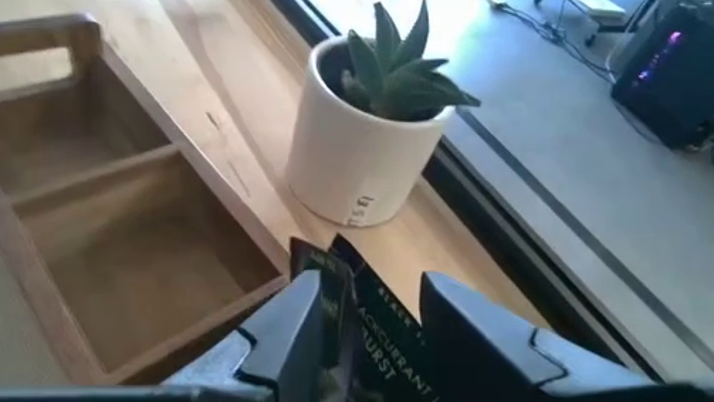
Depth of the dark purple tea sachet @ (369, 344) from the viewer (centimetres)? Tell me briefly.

Somewhere near 12.9 centimetres.

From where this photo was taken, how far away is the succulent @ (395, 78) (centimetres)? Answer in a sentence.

It's roughly 21.6 centimetres from the lens.

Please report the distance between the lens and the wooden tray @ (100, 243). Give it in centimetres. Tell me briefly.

Around 19.2 centimetres.

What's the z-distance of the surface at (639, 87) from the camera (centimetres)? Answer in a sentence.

That's 228.0 centimetres.

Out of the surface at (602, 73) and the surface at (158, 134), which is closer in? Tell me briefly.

Closer: the surface at (158, 134)

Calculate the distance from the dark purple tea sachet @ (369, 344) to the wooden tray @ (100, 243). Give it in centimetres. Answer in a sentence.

It comes to 13.3 centimetres.

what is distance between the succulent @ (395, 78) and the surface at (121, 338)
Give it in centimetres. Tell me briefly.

Best guess: 16.3 centimetres.

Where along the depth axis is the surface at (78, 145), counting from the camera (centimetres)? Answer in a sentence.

The camera is 22.3 centimetres from the surface at (78, 145).

